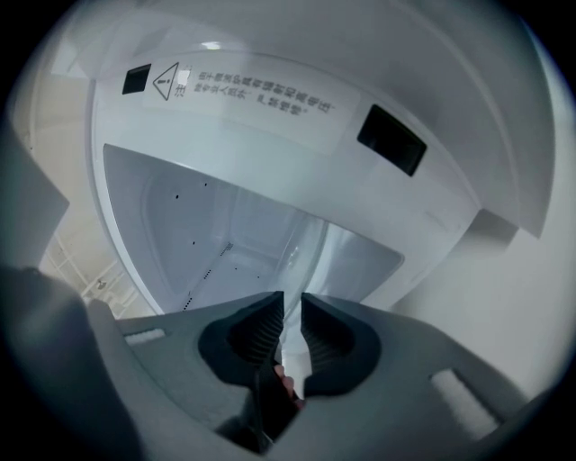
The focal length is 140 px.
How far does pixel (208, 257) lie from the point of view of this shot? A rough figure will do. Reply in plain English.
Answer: Roughly 29 cm.
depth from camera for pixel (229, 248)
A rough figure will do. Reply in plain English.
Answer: 37 cm.
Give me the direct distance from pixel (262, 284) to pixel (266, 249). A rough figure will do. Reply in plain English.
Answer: I'd say 10 cm.
